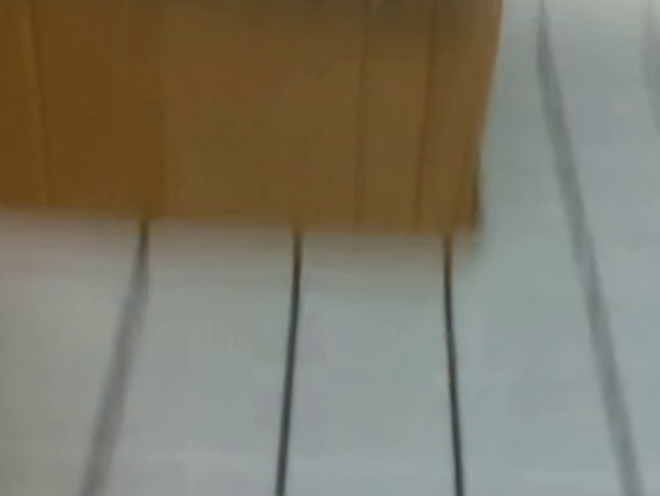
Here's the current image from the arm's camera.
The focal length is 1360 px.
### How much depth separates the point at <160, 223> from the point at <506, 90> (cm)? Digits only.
14.8

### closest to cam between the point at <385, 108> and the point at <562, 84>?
point at <385, 108>

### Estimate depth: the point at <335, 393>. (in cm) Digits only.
41.9

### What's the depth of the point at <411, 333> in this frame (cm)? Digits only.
44.9

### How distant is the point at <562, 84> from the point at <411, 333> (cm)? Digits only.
20.1

